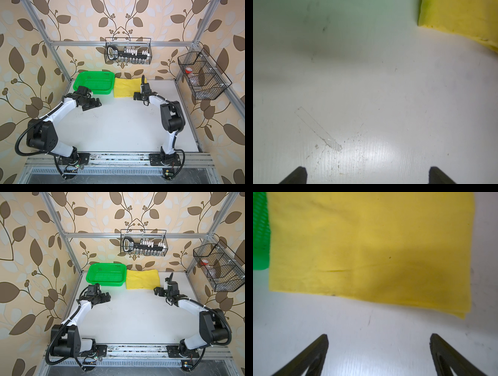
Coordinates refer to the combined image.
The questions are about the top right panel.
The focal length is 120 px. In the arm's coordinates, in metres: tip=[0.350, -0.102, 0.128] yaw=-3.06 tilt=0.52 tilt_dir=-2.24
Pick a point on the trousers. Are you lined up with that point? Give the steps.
Trousers: at (475, 20)
Going straight down, the gripper lands at: (340, 130)
Error right in the picture ≈ 0.256 m
Error up in the picture ≈ 0.184 m
Picture right, in the arm's axes = (cos(yaw), sin(yaw)) = (cos(-3.06), sin(-3.06)) = (-0.997, -0.082)
Picture up, in the arm's axes = (-sin(yaw), cos(yaw)) = (0.082, -0.997)
Move = error right × picture right + error up × picture up = 0.256 × (-0.997, -0.082) + 0.184 × (0.082, -0.997) = (-0.240, -0.204) m
Target = tip + move = (0.350, -0.102) + (-0.240, -0.204) = (0.110, -0.306) m
Distance to move = √((-0.240)² + (-0.204)²) = 0.315 m
Lined up (within 0.02 m)? 0.315 ≥ 0.02, so no
